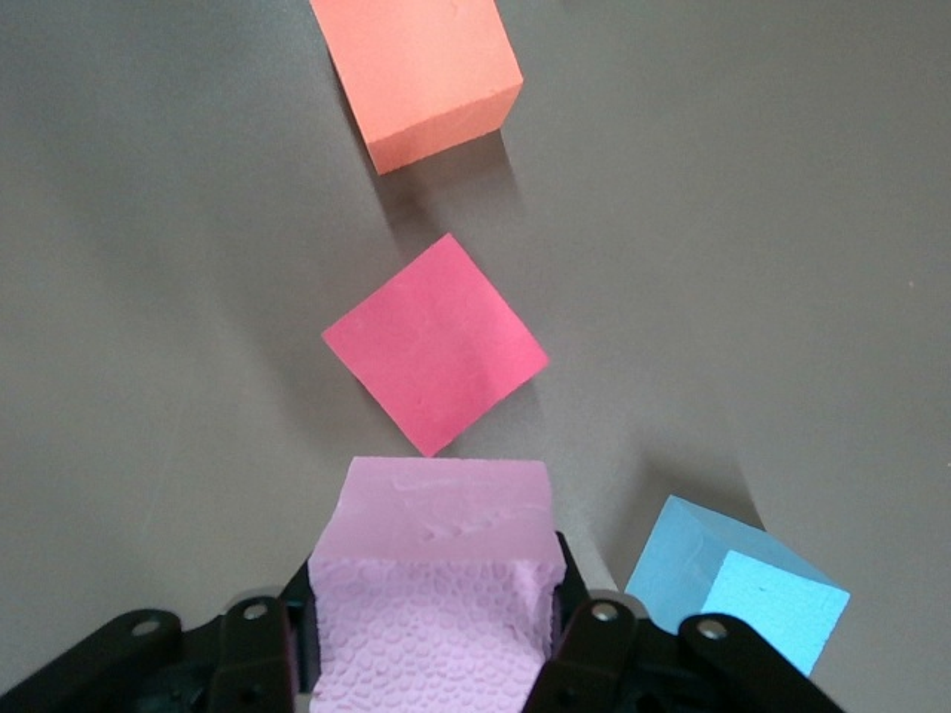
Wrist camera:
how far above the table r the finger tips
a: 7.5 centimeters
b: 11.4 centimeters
b

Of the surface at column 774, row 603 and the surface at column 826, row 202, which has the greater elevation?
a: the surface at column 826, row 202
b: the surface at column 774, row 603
b

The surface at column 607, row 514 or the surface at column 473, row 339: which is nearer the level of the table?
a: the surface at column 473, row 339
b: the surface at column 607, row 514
b

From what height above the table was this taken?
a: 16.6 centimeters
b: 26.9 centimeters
b

